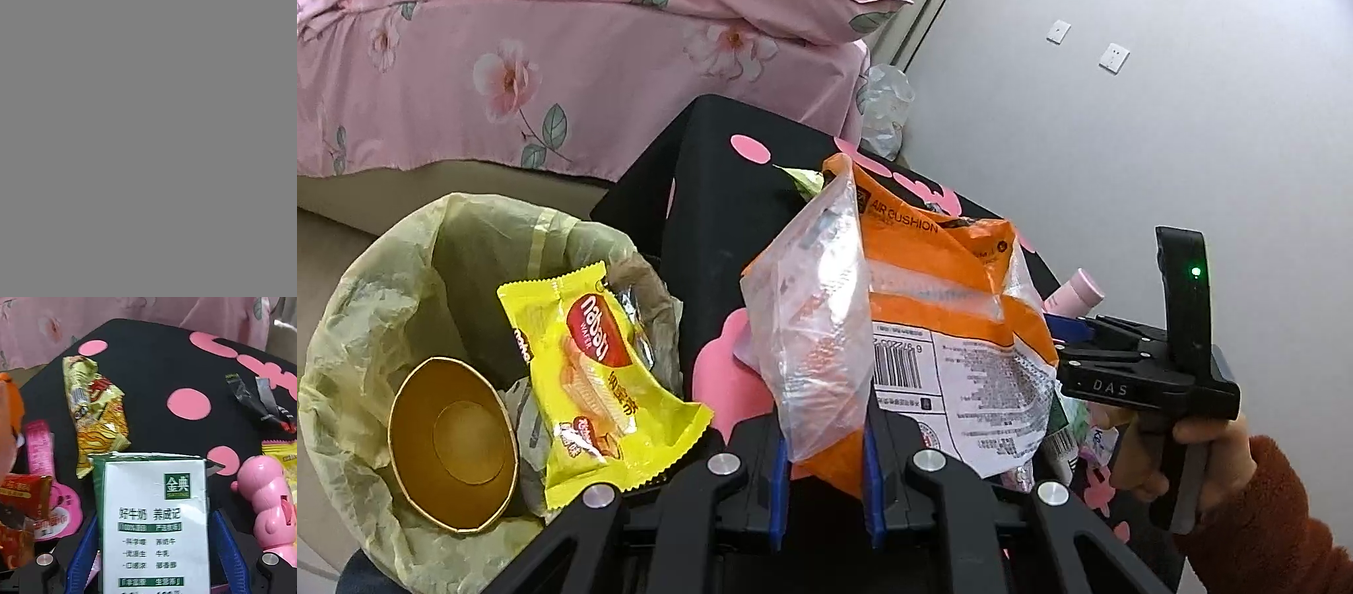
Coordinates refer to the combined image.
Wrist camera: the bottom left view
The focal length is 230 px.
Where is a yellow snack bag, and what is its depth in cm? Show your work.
Position in the image: (97, 412)
Edge pixels: (71, 418), (123, 410)
Span in pixels = sqrt((123 - 71)^2 + (418 - 410)^2) = 53 px
Real span ≈ 4.2 cm
Depth = focal length * real span / span in pixels = 230 * 4.2 / 53 = 18.2 cm
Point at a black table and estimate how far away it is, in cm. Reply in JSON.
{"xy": [150, 356], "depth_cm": 26.7}
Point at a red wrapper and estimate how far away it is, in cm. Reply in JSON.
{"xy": [19, 516], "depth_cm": 11.3}
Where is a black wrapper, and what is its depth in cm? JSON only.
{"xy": [269, 404], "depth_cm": 19.2}
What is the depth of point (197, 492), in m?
0.10
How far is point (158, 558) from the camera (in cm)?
8.9
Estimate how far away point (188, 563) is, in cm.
8.8
